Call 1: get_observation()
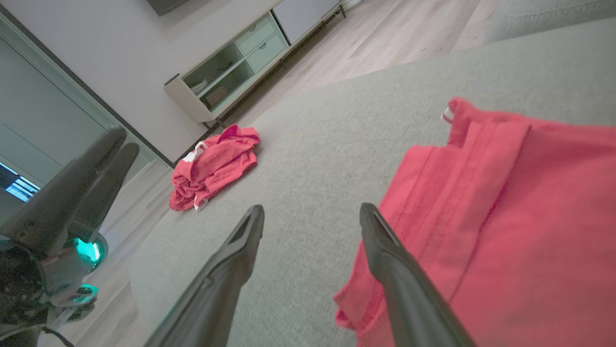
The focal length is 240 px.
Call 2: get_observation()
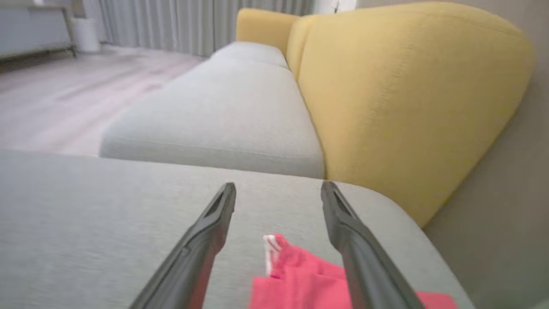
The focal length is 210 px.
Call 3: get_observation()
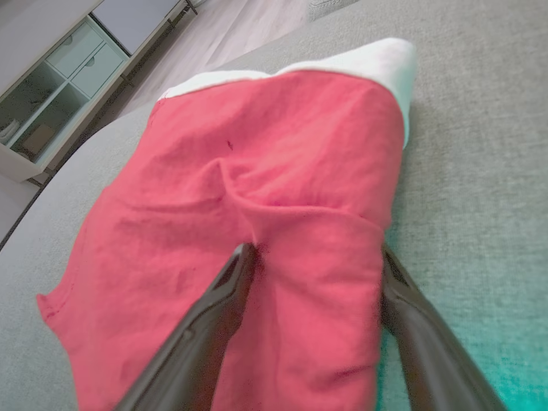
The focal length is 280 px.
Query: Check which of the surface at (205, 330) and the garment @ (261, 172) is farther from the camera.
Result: The garment @ (261, 172) is further away.
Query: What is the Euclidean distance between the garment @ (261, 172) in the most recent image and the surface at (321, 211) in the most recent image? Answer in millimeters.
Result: approx 28 mm
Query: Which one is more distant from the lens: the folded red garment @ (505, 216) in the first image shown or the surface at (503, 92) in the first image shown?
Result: The surface at (503, 92) in the first image shown, by depth.
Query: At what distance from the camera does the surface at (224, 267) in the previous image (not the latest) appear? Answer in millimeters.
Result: 213 mm.
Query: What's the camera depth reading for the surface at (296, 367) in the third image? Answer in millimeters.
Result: It's about 75 mm away.
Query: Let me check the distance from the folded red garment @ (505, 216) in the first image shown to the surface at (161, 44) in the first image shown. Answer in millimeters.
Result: Roughly 2316 mm in a straight line.
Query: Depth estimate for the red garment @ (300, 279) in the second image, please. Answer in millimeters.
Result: Somewhere near 175 mm.
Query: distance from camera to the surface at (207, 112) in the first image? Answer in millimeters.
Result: Somewhere near 1778 mm.
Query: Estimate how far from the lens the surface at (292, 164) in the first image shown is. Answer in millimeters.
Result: Roughly 279 mm from the viewpoint.
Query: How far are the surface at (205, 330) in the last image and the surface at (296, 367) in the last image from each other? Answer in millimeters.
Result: roughly 27 mm
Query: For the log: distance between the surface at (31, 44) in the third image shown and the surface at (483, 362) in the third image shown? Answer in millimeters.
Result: I'd say 2679 mm.
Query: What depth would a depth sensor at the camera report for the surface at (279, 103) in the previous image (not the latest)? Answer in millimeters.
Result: Roughly 718 mm from the viewpoint.
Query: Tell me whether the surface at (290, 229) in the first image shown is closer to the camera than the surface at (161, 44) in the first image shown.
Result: yes
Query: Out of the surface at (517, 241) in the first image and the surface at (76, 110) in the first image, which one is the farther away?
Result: The more distant is the surface at (76, 110) in the first image.
